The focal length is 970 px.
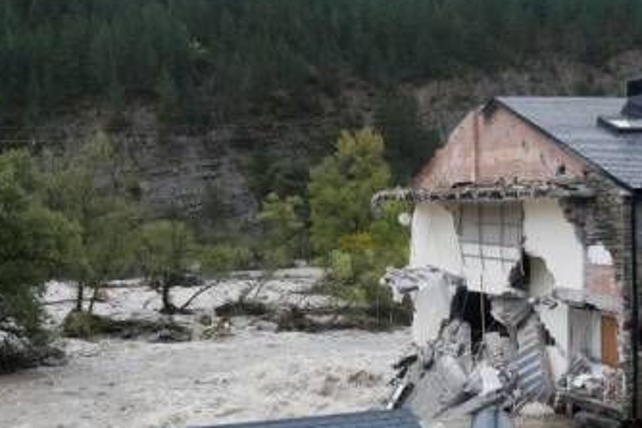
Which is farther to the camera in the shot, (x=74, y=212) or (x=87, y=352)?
(x=74, y=212)

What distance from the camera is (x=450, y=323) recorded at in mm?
27161

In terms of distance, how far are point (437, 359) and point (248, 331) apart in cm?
1856

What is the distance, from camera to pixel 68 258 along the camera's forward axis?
37.0 metres

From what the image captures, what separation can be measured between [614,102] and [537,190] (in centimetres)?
733

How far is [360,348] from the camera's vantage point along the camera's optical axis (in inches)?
1481

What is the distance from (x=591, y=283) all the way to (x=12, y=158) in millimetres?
23428

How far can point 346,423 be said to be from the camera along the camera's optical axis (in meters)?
12.3

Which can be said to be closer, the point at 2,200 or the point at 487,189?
the point at 487,189

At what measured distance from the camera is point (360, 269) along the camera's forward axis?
1834 inches

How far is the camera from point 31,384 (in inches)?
1240

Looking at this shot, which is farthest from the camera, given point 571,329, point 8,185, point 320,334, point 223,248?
point 223,248

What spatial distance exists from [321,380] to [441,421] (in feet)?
20.0

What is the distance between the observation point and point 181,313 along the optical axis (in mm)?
47760

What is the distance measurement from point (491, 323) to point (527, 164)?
16.0 ft

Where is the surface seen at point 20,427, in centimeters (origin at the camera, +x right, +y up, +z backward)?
(-809, -574, -2520)

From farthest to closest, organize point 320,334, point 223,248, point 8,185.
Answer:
point 223,248 → point 320,334 → point 8,185

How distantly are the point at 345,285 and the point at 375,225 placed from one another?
7.81 m

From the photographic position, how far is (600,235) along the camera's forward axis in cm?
2141

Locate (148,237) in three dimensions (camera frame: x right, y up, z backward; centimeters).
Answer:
(-846, -113, -4703)

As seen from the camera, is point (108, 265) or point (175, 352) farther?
point (108, 265)

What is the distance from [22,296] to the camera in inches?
1348

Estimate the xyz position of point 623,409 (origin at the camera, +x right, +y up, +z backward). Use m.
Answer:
(6.38, -4.16, -20.82)
